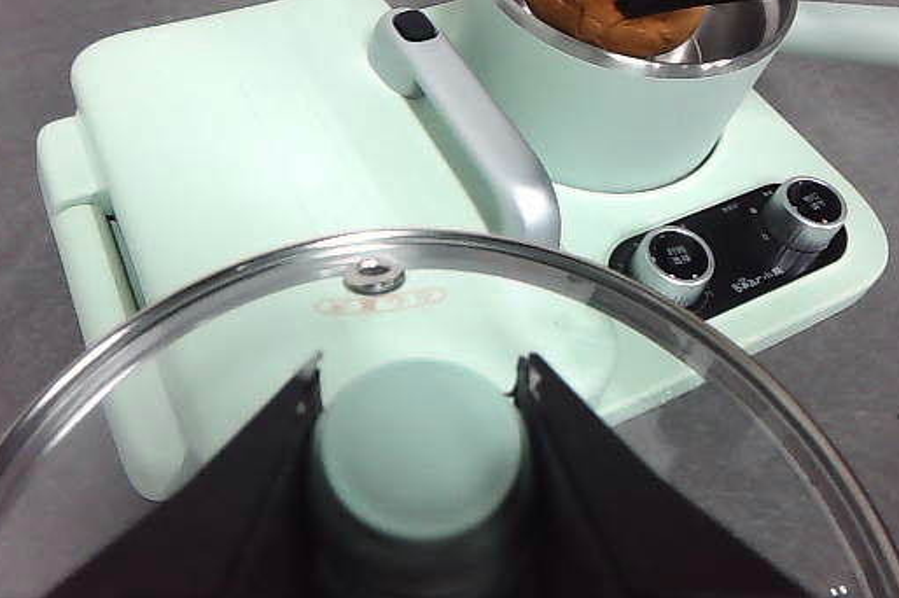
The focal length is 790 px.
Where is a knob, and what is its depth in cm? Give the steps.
Pixel: (674, 261)
Opposite edges: (640, 241), (708, 281)
Apparent span = √((708 − 640)² + (281 − 241)²) = 79 px
Actual span ≈ 3.3 cm
Depth = focal length × actual span / apparent span = 790 × 3.3 / 79 = 33.0 cm
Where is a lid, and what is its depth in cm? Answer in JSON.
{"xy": [355, 301], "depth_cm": 18.4}
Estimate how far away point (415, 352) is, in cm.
18.1
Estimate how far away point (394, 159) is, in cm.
35.9
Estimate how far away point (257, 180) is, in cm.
34.2
